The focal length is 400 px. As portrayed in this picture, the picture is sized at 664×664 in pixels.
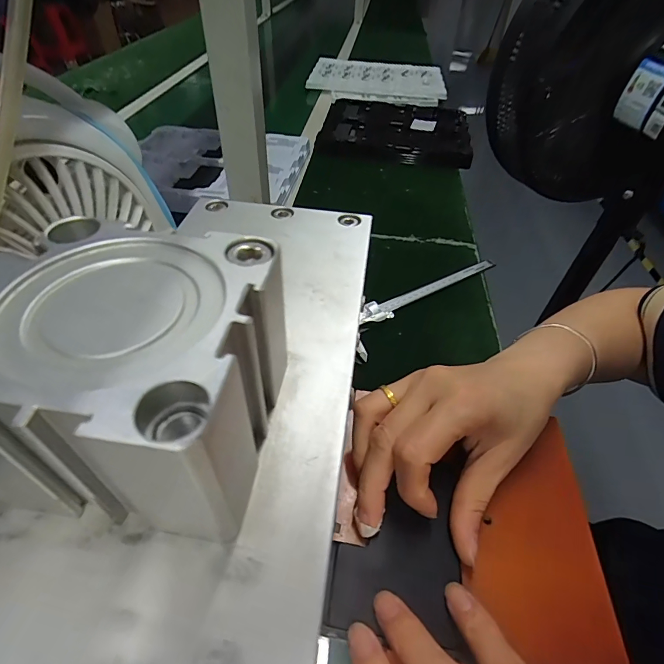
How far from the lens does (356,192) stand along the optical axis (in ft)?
2.358

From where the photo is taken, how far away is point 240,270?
3.18 inches

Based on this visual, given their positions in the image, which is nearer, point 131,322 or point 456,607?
point 131,322

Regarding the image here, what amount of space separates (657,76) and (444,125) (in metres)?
0.487

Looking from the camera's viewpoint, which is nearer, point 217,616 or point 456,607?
point 217,616

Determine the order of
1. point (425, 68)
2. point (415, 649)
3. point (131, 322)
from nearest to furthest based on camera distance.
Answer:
point (131, 322) → point (415, 649) → point (425, 68)

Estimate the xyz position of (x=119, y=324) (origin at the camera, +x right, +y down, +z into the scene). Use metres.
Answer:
(-0.039, -0.001, 0.072)

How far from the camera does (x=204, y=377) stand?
6.2 cm

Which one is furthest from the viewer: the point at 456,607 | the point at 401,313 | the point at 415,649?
the point at 401,313

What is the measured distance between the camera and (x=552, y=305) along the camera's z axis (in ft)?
2.251

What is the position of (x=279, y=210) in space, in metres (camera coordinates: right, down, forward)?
(-0.024, -0.054, 0.178)

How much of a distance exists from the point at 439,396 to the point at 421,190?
2.020 ft

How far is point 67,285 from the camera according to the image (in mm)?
77

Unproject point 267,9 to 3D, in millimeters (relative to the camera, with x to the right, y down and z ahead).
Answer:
(-334, -1683, 2072)

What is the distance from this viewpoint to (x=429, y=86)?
1.081 meters

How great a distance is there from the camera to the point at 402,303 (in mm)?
498

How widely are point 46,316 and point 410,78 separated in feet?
4.434

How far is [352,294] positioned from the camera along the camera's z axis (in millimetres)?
139

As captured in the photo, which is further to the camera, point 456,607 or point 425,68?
point 425,68

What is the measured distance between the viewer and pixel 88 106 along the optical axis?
1.001 ft

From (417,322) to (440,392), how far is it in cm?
28.3

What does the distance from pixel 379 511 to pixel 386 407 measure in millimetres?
53

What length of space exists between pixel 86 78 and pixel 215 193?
854mm
